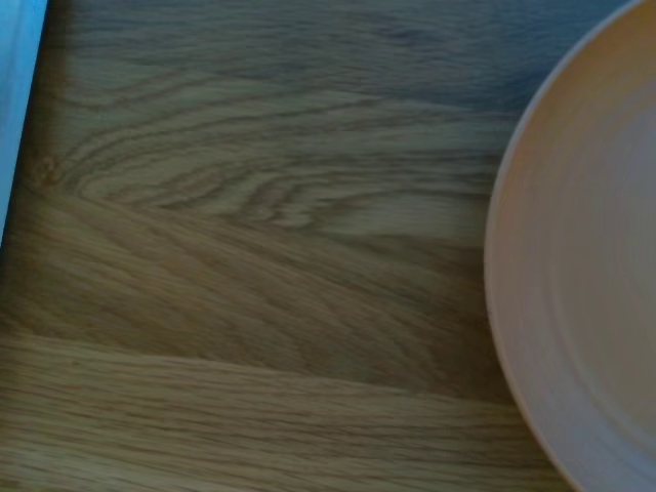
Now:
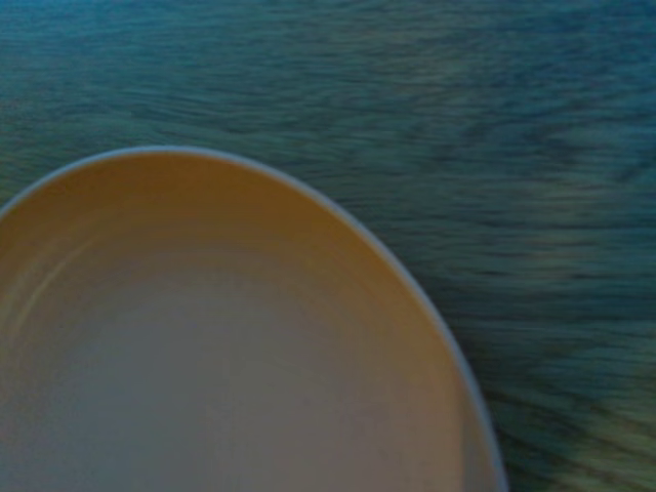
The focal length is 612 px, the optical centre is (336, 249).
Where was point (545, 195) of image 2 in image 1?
out of view
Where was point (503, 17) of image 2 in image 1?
out of view
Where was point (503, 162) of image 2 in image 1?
out of view
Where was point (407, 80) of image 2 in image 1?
out of view
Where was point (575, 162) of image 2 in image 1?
out of view
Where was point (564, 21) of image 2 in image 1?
out of view
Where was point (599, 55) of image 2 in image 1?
out of view
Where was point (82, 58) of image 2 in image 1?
out of view
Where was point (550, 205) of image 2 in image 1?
out of view
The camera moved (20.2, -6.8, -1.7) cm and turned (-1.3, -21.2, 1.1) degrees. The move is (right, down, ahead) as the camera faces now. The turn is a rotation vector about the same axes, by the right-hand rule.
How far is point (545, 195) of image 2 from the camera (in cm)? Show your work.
Match in image 1: out of view, so can't triangulate
Estimated depth: about 14.7 cm
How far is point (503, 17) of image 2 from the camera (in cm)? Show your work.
Match in image 1: out of view, so can't triangulate
Estimated depth: about 15.1 cm
